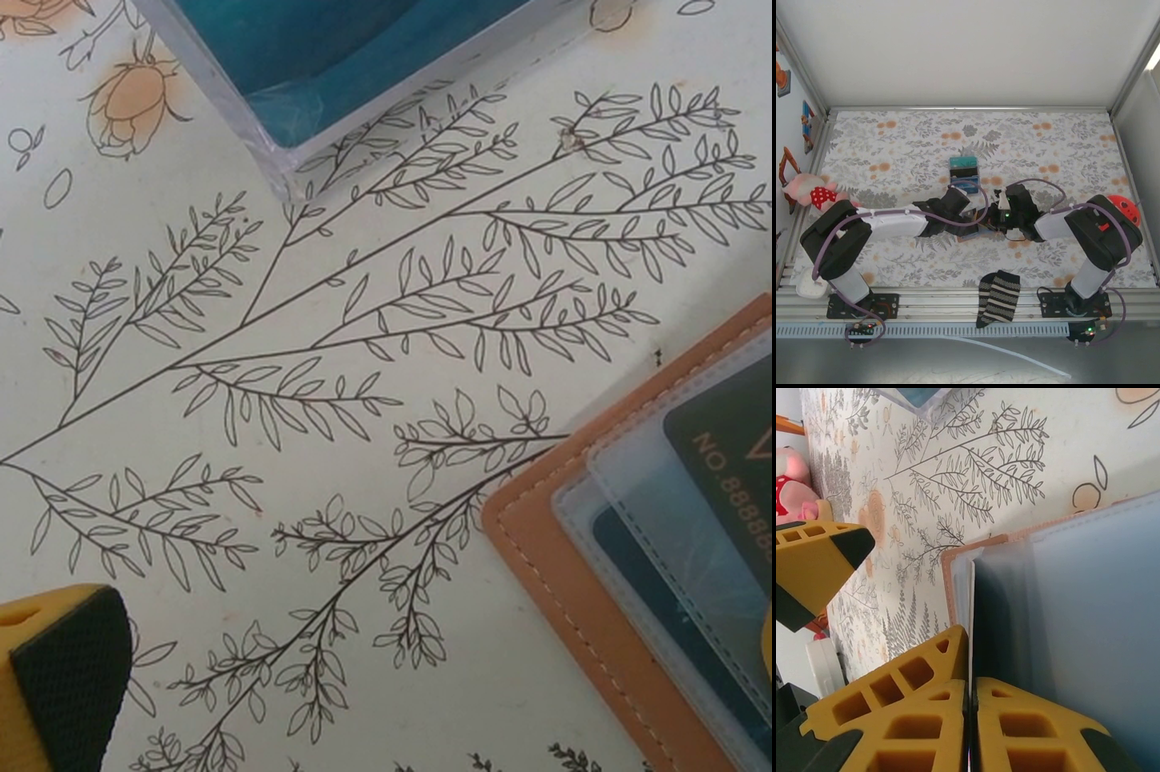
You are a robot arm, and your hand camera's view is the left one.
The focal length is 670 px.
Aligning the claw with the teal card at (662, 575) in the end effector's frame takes 3 cm to the right and 0 cm up.
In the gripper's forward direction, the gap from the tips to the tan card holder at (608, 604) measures 1 cm.
